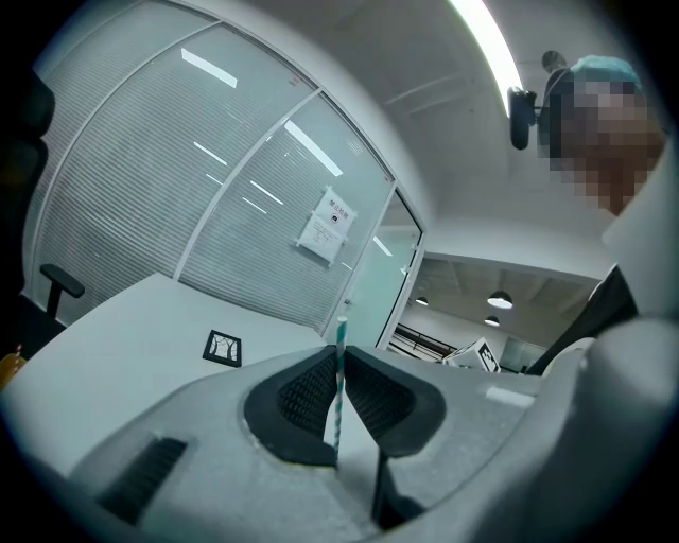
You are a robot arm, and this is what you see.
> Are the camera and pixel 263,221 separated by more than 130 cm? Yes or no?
No.
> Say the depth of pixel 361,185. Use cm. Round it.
126 cm.
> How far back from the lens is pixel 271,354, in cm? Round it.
54 cm.
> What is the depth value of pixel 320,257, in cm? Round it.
116 cm.
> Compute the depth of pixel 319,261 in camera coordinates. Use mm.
1158 mm.
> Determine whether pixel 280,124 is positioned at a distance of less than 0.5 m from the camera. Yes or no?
No.
